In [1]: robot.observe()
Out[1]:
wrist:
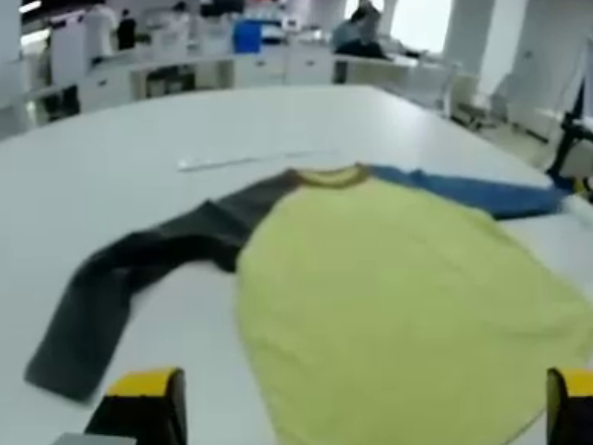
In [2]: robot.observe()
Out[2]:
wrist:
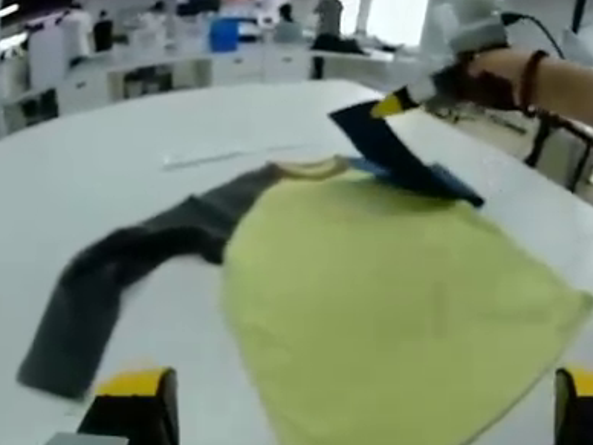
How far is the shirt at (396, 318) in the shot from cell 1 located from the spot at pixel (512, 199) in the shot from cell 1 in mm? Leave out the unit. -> 363
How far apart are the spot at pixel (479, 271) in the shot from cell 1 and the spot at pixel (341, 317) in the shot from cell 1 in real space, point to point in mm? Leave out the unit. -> 172
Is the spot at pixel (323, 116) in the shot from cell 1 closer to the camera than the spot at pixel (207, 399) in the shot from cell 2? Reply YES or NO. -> NO.
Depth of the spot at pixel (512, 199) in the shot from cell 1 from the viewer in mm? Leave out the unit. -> 464
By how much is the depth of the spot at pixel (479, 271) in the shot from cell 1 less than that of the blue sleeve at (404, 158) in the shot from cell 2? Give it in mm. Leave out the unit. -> 103
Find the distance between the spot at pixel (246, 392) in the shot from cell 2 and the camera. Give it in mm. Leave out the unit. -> 210
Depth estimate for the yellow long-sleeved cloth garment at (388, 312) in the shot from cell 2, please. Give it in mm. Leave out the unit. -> 272
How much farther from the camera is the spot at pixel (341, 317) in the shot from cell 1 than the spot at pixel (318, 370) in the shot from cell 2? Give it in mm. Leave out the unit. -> 44
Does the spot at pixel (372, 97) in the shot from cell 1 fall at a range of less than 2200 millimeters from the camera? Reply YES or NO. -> YES.
